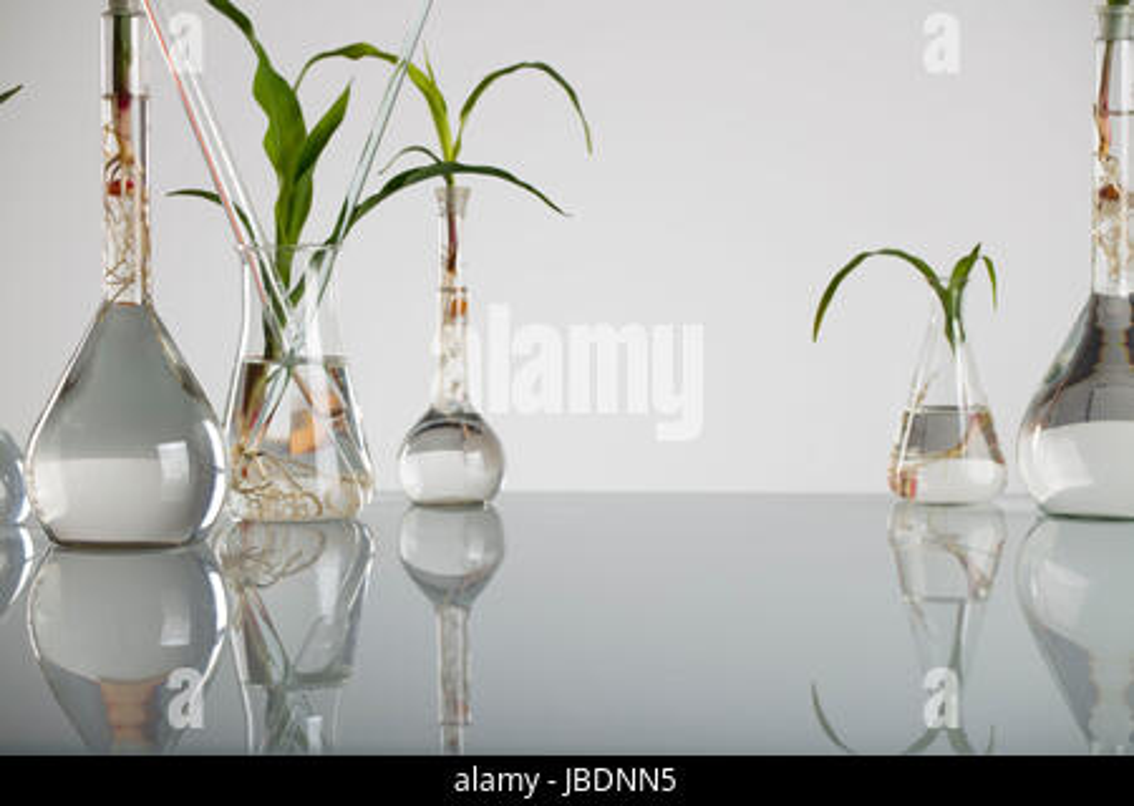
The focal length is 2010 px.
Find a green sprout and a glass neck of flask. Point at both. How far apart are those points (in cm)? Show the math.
Green sprout: pixel (936, 283), depth ~ 109.6 cm
Glass neck of flask: pixel (452, 306), depth ~ 108.6 cm
Offset across the image ~ 26.4 cm
Depth offset = 109.6 - 108.6 = 1.0 cm
Total distance = sqrt(offset across the image**2 + depth offset**2) = sqrt(26.4**2 + 1.0**2) = 26.4 cm
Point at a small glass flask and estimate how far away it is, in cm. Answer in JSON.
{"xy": [452, 416], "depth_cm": 107.3}
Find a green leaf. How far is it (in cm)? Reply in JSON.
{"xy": [437, 175], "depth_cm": 99.9}
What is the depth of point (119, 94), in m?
0.863
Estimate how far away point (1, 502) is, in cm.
99.1
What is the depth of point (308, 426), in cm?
95.7
